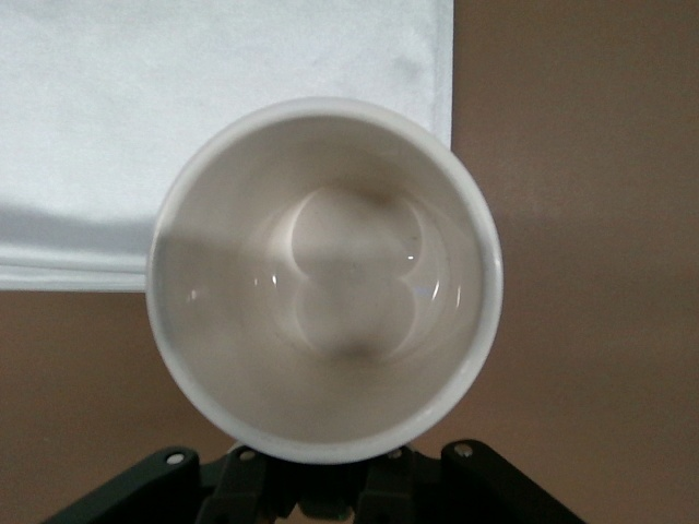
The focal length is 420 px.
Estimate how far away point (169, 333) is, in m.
0.11
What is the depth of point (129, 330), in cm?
29.7
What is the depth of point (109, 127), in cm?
28.4
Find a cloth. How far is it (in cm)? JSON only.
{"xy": [115, 87], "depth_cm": 28.3}
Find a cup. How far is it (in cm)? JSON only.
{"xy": [323, 288], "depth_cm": 18.2}
